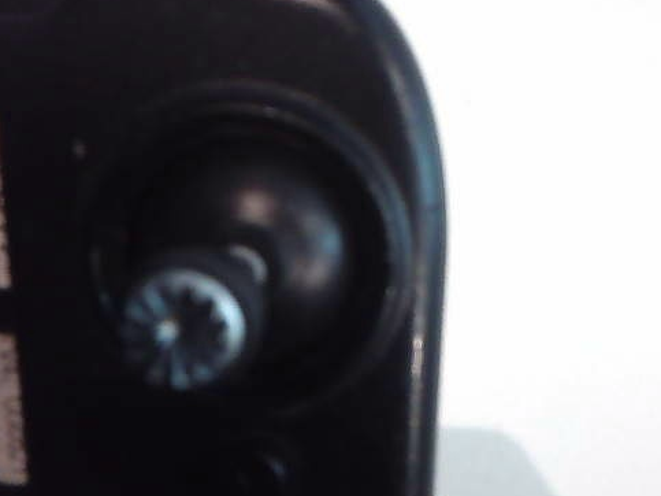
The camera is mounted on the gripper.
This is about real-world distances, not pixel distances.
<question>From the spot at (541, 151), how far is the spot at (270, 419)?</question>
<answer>~5.9 cm</answer>
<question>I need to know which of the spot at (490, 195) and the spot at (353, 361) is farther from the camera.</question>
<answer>the spot at (490, 195)</answer>
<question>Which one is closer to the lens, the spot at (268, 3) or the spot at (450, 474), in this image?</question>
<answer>the spot at (268, 3)</answer>
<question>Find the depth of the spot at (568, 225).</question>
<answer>~9.7 cm</answer>
